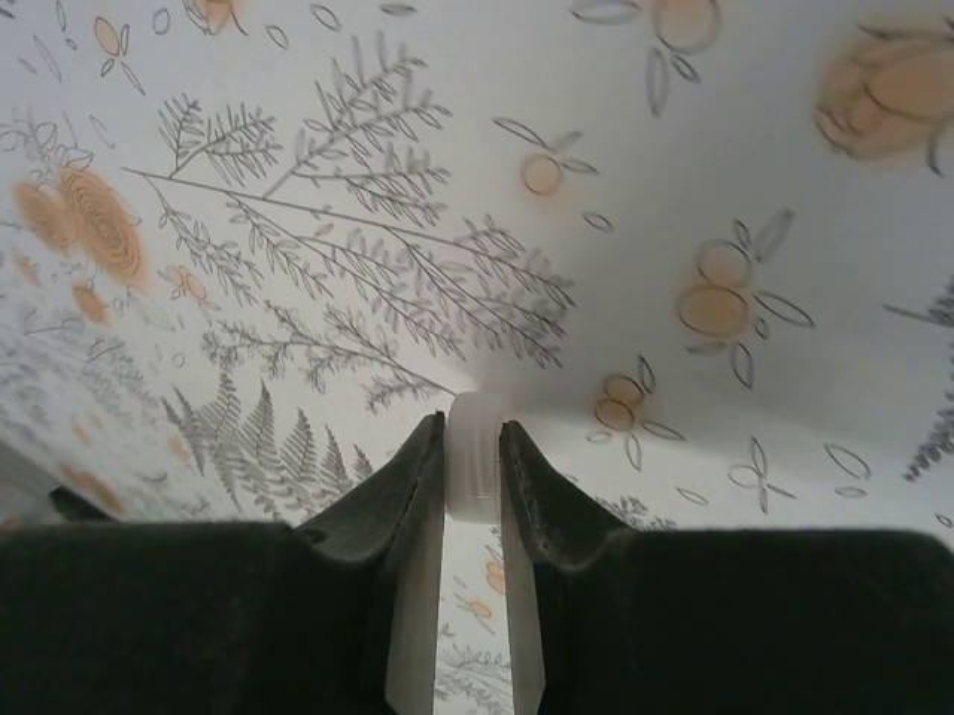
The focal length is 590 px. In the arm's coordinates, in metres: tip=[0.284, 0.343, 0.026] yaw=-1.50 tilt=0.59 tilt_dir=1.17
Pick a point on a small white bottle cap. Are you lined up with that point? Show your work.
Small white bottle cap: at (474, 465)
Where the gripper would land: (473, 430)
Offset right in the picture ≈ 0.006 m
Offset up in the picture ≈ -0.003 m
Picture right, in the arm's axes = (cos(yaw), sin(yaw)) = (cos(-1.50), sin(-1.50)) = (0.071, -0.997)
Picture up, in the arm's axes = (-sin(yaw), cos(yaw)) = (0.997, 0.071)
Move = offset right × picture right + offset up × picture up = 0.006 × (0.071, -0.997) + (-0.003) × (0.997, 0.071) = (-0.003, -0.006) m
New position = tip + move = (0.284, 0.343) + (-0.003, -0.006) = (0.281, 0.337) m
Distance to move = √((-0.003)² + (-0.006)²) = 0.007 m
Lined up (within 0.02 m)? 0.007 < 0.02, so yes
